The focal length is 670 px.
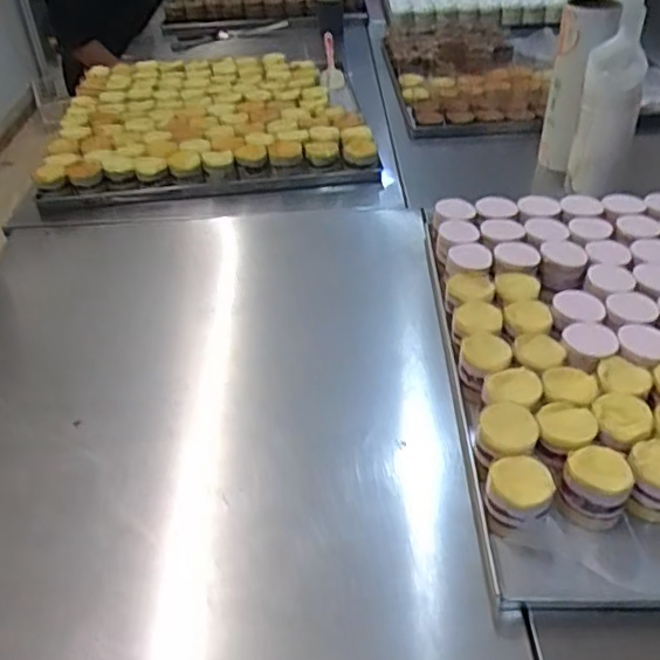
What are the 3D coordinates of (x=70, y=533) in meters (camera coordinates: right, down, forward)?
(-0.257, 0.201, 0.667)

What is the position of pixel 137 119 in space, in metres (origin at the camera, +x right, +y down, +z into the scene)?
(-0.373, -0.407, 1.304)

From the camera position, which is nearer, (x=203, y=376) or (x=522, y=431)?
(x=522, y=431)

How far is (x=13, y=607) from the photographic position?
1.991 ft

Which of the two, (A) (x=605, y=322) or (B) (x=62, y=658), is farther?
(A) (x=605, y=322)

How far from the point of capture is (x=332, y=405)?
0.805 meters

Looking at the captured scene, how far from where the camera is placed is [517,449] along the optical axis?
633mm

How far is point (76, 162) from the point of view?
1.179 metres

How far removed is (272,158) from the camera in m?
1.192

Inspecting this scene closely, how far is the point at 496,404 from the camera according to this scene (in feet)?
2.203

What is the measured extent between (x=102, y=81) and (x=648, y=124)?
1.142 meters

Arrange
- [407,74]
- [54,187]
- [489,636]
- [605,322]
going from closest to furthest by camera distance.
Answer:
[489,636]
[605,322]
[54,187]
[407,74]

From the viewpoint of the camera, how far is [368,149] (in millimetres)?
1199

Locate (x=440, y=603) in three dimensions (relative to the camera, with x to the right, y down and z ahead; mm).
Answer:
(96, 238, 587)

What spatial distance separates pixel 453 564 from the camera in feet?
2.009

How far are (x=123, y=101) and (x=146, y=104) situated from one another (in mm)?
69

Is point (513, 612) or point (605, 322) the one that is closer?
point (513, 612)

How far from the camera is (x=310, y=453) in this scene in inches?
29.38

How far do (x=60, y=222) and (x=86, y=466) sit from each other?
0.533 metres

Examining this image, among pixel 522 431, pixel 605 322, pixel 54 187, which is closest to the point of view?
pixel 522 431

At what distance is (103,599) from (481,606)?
0.336m

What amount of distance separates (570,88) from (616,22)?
4.33 inches

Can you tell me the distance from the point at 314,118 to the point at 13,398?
75.1 cm
